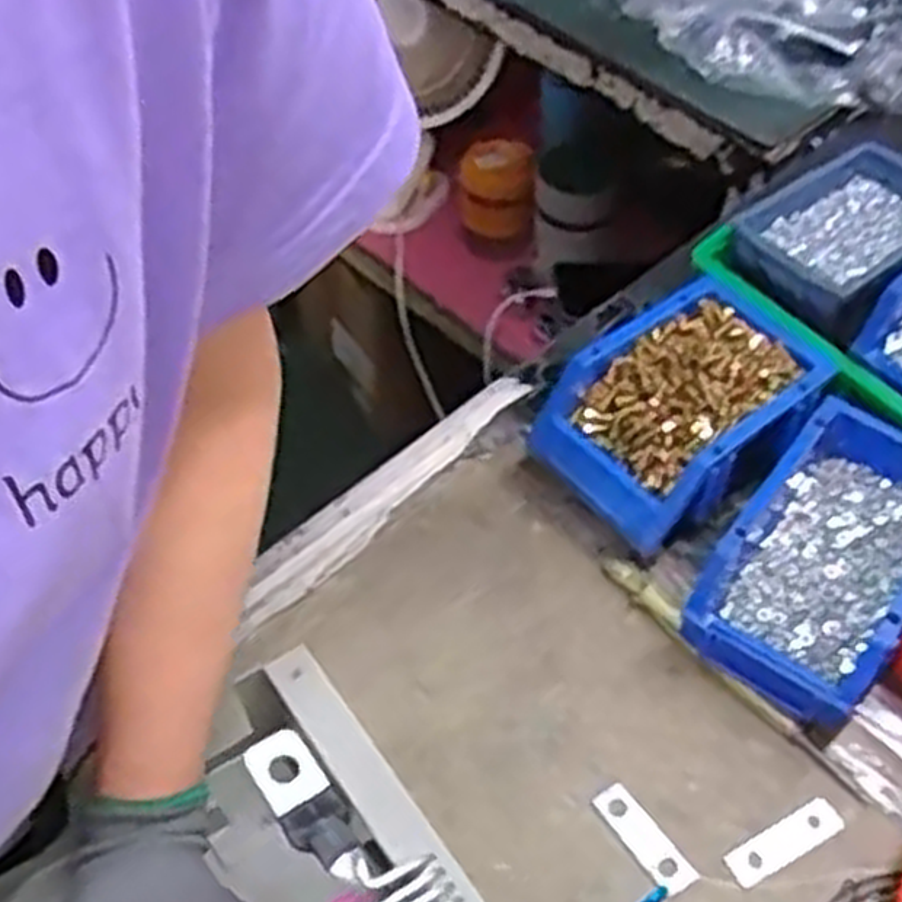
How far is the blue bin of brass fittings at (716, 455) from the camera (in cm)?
67.8
